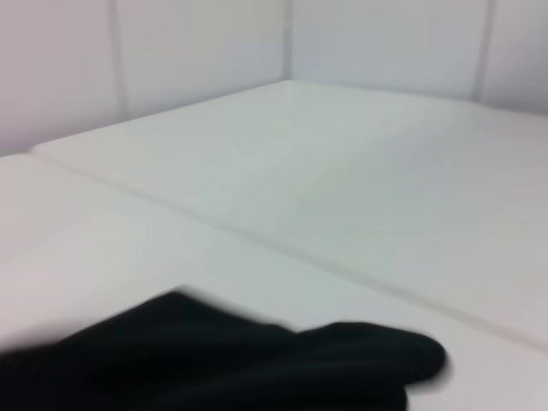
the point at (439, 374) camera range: 0.30m
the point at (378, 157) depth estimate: 0.67m
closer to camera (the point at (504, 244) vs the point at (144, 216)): the point at (504, 244)
